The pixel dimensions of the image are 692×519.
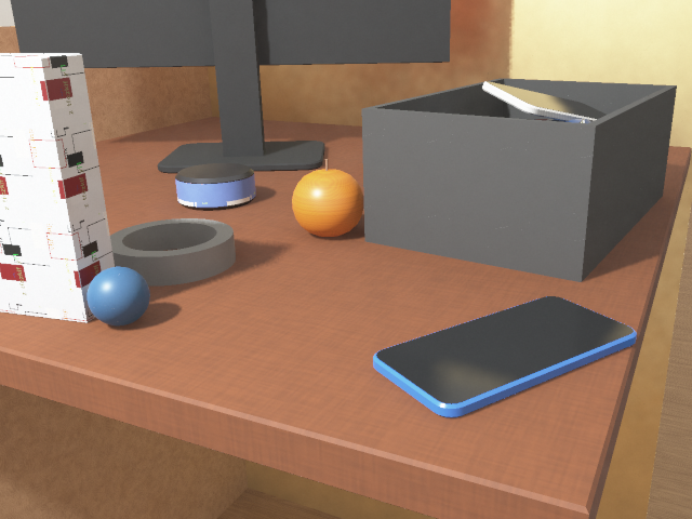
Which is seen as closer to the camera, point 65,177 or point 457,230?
point 65,177

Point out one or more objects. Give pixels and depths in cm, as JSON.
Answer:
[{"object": "ball", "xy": [118, 295], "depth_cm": 45.7}, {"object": "box", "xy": [22, 178], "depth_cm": 46.0}, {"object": "phone", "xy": [542, 103], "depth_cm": 64.8}]

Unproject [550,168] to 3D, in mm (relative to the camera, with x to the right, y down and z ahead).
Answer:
(154, -68, 511)

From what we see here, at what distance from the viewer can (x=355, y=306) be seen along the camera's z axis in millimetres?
496

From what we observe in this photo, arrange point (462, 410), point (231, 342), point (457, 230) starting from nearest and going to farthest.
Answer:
point (462, 410) < point (231, 342) < point (457, 230)

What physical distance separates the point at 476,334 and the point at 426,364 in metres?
0.051

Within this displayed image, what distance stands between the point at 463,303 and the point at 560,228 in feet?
0.329

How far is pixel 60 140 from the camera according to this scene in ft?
1.461

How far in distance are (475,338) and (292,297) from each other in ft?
0.498

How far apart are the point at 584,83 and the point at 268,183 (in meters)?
0.388

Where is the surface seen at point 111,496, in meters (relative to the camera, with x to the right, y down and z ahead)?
(-0.432, 0.440, 1.307)

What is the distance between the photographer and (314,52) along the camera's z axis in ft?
3.103

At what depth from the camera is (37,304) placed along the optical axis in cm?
49.3

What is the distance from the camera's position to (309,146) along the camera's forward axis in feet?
3.370

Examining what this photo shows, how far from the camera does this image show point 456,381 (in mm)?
376

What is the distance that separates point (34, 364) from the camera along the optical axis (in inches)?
17.40

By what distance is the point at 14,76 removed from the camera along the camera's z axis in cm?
43.5

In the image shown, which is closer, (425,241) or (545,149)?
(545,149)
